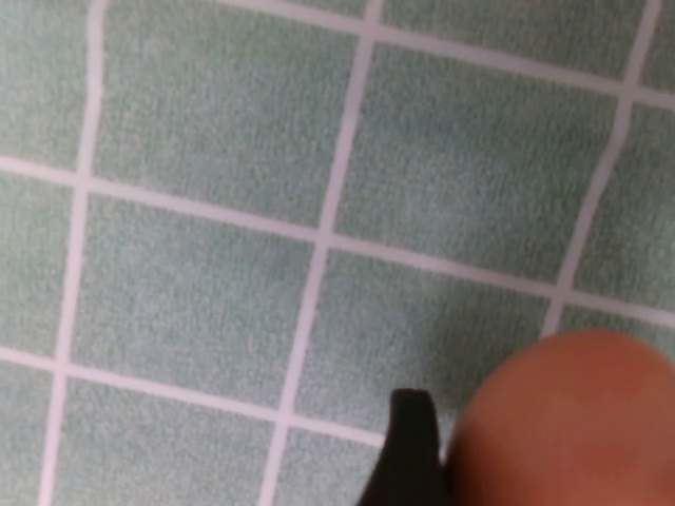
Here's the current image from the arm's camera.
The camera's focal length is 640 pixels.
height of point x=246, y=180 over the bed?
0.000 meters
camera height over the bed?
0.123 meters
